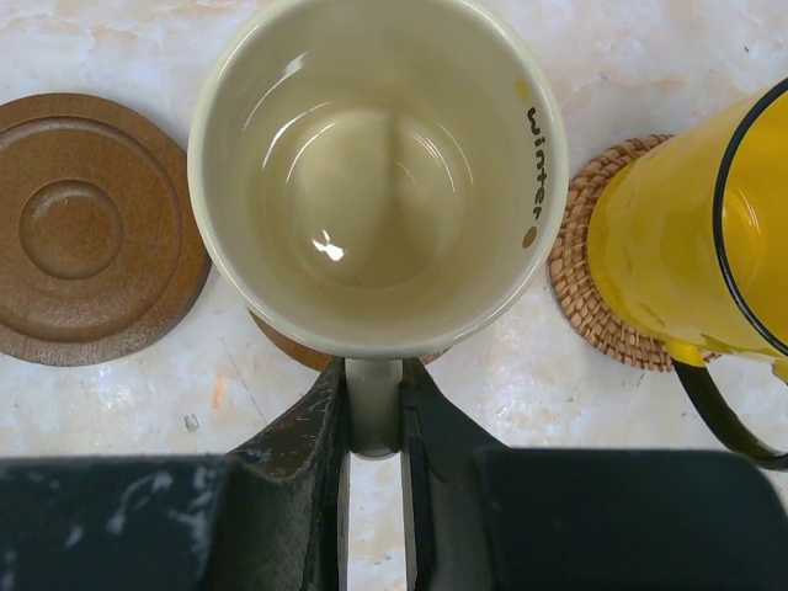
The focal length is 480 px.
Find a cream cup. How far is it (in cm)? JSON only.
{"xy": [376, 185], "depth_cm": 13.8}
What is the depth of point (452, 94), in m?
0.123
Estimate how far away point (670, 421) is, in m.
0.224
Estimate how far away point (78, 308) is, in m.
0.194
